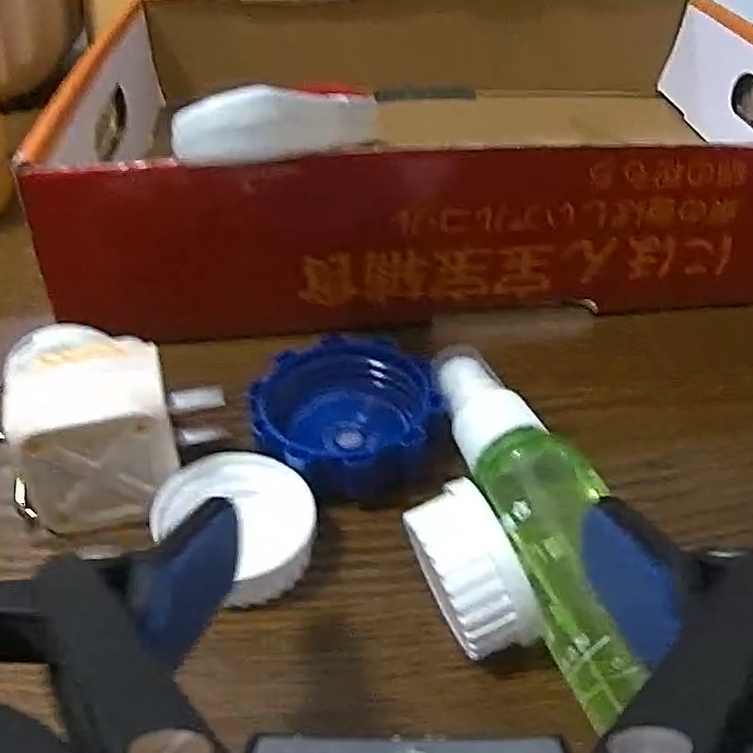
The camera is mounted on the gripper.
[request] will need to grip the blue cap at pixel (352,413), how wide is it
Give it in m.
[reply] 0.053
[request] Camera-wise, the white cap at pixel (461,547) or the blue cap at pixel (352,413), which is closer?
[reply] white cap
